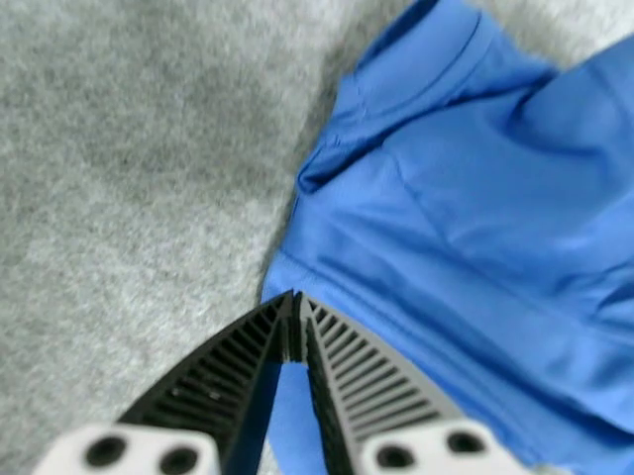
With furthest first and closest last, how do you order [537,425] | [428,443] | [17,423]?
[537,425], [17,423], [428,443]

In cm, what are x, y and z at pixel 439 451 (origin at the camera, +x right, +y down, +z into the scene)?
(2.0, 3.4, 7.2)

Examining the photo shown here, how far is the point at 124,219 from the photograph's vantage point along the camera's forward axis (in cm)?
16.2

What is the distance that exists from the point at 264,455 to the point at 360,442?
100 millimetres

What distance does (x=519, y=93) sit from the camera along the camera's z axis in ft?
0.580

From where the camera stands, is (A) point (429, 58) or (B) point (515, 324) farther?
(B) point (515, 324)

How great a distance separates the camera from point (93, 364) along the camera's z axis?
0.158 meters

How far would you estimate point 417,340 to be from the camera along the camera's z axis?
0.564 feet

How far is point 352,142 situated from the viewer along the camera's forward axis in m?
0.168

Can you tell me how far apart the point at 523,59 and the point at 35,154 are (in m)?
0.182

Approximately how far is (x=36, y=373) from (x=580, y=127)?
0.220 m

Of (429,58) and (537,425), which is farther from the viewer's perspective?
(537,425)

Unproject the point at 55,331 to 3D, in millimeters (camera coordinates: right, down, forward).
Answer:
(-90, 32, 156)

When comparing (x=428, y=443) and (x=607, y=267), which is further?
(x=607, y=267)

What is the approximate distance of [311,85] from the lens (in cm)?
17.6

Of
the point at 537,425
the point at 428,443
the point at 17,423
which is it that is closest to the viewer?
the point at 428,443

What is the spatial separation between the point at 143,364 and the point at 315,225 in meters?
0.080

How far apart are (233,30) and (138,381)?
135 mm

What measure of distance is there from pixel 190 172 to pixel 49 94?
0.183 feet

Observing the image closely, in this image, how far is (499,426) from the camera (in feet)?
0.573

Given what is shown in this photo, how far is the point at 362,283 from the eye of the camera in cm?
17.1

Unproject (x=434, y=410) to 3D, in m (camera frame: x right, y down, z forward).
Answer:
(0.022, 0.032, 0.084)

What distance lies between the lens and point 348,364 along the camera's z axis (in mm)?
96
